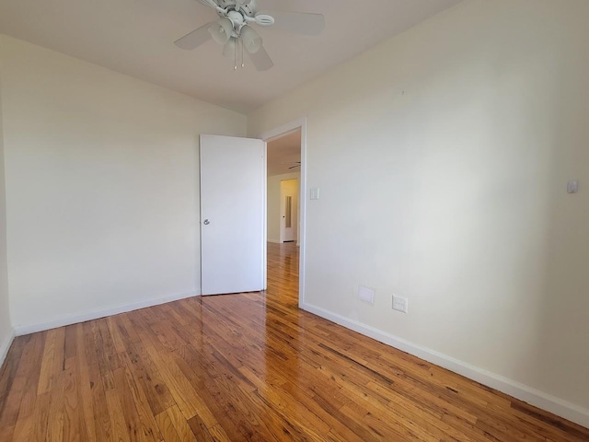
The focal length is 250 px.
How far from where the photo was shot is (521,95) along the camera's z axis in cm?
142

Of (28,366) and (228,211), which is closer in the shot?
(28,366)

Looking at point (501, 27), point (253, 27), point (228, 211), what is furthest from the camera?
point (228, 211)

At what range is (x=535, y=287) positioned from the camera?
1.41m

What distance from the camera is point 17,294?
213 centimetres

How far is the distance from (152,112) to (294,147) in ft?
8.76

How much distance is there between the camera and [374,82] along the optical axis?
6.88ft

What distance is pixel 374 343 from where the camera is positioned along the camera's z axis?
2062 mm

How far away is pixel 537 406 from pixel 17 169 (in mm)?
4063

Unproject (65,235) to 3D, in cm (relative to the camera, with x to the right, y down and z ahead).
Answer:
(-215, 13, 232)

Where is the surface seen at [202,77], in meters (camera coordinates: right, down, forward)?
(-0.96, -1.50, 2.58)

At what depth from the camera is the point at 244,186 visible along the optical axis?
327 centimetres

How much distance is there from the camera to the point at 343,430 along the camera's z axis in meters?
1.23

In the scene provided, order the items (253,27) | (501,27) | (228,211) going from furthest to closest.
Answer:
(228,211) > (253,27) > (501,27)

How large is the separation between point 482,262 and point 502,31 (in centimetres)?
140

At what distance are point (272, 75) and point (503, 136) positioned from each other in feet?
6.68

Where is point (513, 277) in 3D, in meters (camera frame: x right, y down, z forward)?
(1.30, 0.34, 1.47)

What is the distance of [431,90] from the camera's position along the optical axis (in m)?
1.77

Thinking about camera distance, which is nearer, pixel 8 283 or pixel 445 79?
pixel 445 79

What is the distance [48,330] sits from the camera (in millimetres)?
2242

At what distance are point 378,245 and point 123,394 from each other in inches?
79.7

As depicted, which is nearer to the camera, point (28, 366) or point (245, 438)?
point (245, 438)

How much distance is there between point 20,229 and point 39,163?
1.94ft
